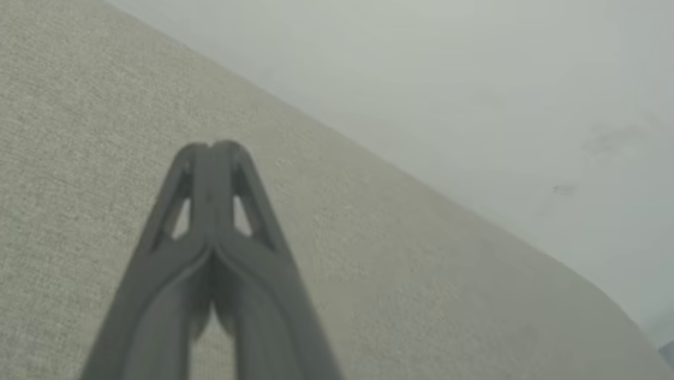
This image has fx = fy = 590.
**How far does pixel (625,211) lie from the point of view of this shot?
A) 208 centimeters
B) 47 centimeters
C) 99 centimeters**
C

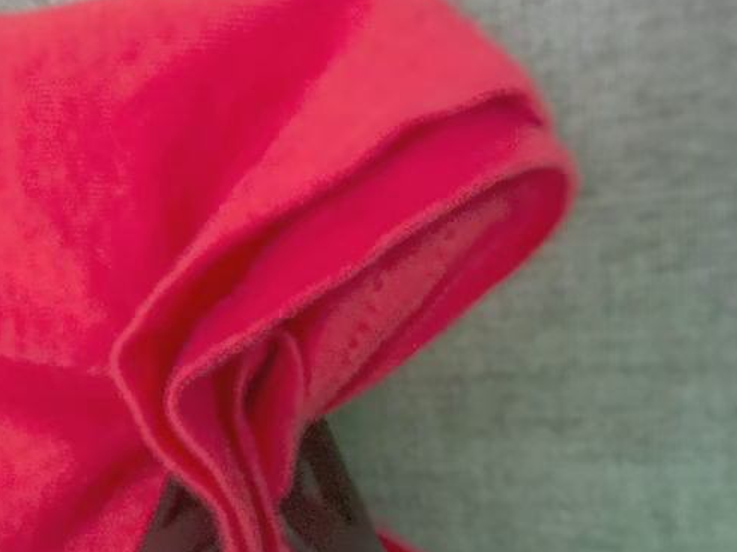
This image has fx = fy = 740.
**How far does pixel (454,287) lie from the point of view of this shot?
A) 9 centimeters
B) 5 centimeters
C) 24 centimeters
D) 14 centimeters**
A

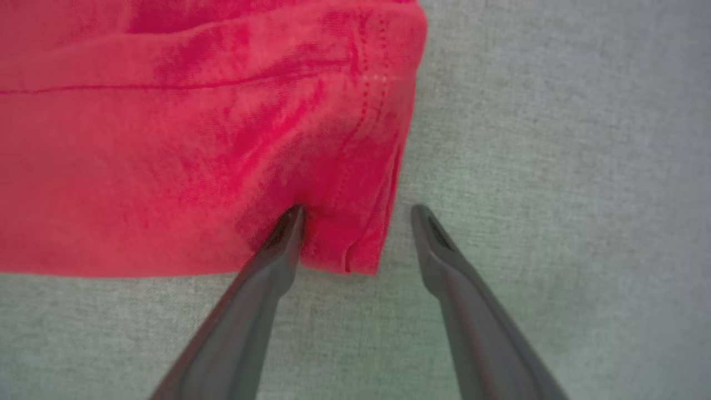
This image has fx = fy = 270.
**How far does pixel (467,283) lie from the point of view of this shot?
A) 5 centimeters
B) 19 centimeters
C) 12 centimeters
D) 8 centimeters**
D

